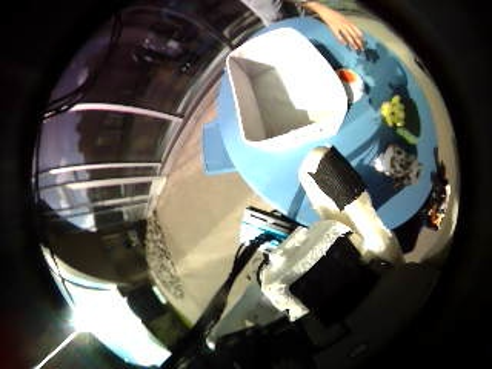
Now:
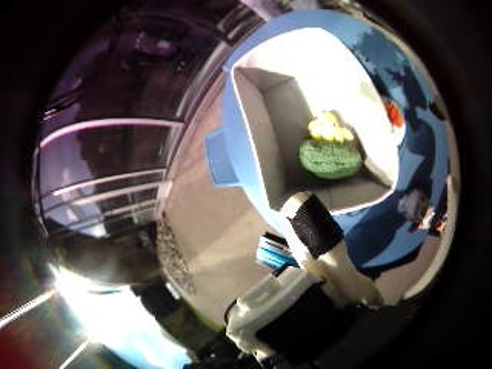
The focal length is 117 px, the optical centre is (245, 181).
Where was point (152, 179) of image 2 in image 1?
[147, 172]
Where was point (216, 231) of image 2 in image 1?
[205, 228]
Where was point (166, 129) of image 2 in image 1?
[166, 124]
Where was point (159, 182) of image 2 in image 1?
[153, 177]
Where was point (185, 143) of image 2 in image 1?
[182, 139]
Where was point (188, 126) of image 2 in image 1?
[187, 123]
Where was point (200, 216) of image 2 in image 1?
[190, 212]
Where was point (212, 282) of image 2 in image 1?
[199, 285]
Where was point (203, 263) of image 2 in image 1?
[191, 264]
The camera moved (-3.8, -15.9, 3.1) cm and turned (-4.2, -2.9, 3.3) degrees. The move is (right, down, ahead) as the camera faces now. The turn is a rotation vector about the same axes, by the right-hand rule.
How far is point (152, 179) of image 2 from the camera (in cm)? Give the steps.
Same point in image 1: (147, 172)
Lens distortion: too large to triangulate
Depth ≈ 210.2 cm
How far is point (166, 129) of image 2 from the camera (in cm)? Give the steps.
Same point in image 1: (166, 124)
Lens distortion: too large to triangulate
Depth ≈ 151.9 cm
